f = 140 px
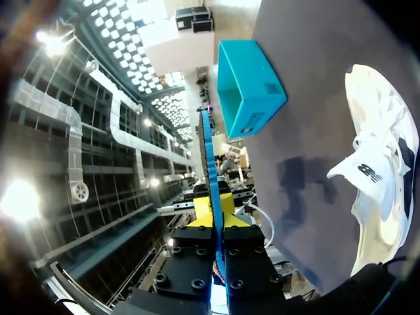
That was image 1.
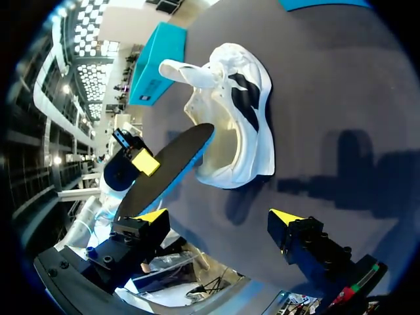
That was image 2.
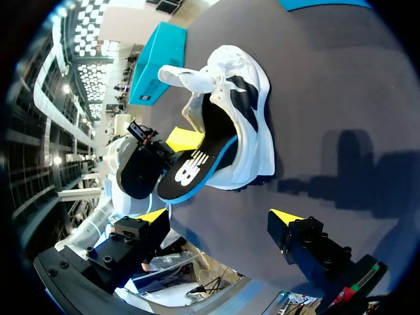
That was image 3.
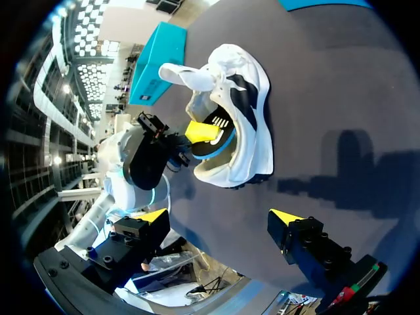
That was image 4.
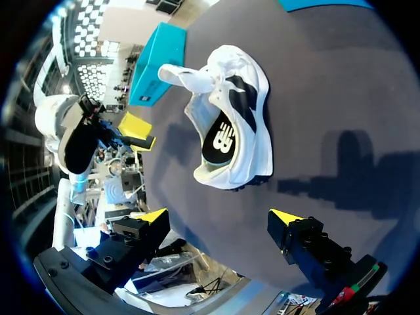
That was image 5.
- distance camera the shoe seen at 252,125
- The shoe seen at 252,125 sits 0.19 metres from the camera.
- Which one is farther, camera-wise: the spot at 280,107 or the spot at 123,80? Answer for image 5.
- Given the spot at 280,107 and the spot at 123,80, the farther one from the lens is the spot at 123,80.
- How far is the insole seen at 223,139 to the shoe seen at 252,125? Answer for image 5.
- From the insole seen at 223,139 to the shoe seen at 252,125 it is 0.05 metres.
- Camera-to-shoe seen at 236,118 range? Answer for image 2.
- The estimated depth of the shoe seen at 236,118 from the camera is 0.16 metres.
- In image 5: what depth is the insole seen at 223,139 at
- The depth of the insole seen at 223,139 is 0.20 metres.
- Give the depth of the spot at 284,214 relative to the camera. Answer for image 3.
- The estimated depth of the spot at 284,214 from the camera is 0.09 metres.
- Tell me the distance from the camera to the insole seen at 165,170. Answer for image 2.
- The insole seen at 165,170 is at a depth of 0.15 metres.
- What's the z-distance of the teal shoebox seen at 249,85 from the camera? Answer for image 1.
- Along the camera's viewing axis, the teal shoebox seen at 249,85 is 0.33 metres out.
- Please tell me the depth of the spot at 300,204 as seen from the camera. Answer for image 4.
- The spot at 300,204 lies at roughly 0.19 metres from the camera.
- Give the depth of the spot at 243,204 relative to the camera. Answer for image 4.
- The distance from the camera to the spot at 243,204 is 0.28 metres.
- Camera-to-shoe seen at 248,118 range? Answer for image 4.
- Measured from the camera, the shoe seen at 248,118 is 0.18 metres away.
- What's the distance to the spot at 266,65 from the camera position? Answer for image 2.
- The spot at 266,65 sits 0.21 metres from the camera.
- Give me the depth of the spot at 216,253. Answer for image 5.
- The camera sees the spot at 216,253 at a depth of 0.35 metres.
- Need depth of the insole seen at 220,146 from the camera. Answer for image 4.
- The camera sees the insole seen at 220,146 at a depth of 0.16 metres.
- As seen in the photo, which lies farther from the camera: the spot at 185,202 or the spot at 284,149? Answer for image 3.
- Comparing the spot at 284,149 and the spot at 185,202, the more distant object is the spot at 185,202.
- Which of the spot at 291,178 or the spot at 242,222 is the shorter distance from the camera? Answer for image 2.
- Of the spot at 291,178 and the spot at 242,222, the camera is closer to the spot at 291,178.
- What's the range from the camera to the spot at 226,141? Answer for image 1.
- Looking through the camera, the spot at 226,141 is about 2.91 metres away.
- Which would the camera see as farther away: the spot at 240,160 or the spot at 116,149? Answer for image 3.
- Of the spot at 240,160 and the spot at 116,149, the more distant from the viewpoint is the spot at 116,149.
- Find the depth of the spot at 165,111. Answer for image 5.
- The z-distance from the camera to the spot at 165,111 is 0.53 metres.
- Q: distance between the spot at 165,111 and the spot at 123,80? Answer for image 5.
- Straight-line distance, the spot at 165,111 to the spot at 123,80: 8.60 metres.
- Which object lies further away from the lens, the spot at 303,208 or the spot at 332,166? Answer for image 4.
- As for the spot at 303,208 and the spot at 332,166, the farther away is the spot at 303,208.
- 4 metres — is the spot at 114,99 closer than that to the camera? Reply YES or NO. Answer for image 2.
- NO
